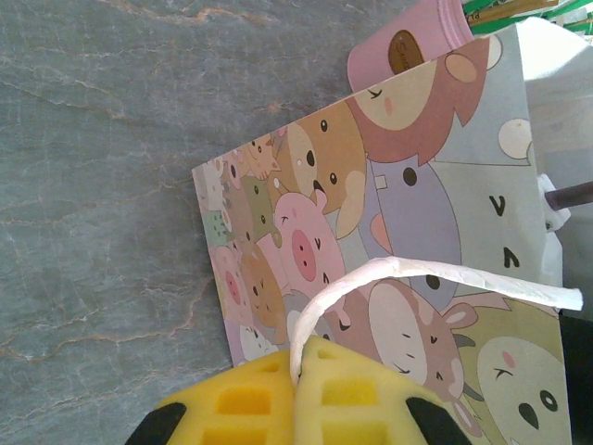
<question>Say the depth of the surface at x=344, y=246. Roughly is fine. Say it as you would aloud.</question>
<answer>Sixteen centimetres.</answer>
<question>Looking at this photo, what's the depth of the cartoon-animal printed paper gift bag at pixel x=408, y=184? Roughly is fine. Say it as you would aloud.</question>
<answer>Thirteen centimetres.</answer>
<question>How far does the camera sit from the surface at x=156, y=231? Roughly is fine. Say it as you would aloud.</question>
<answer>Thirty-one centimetres.</answer>
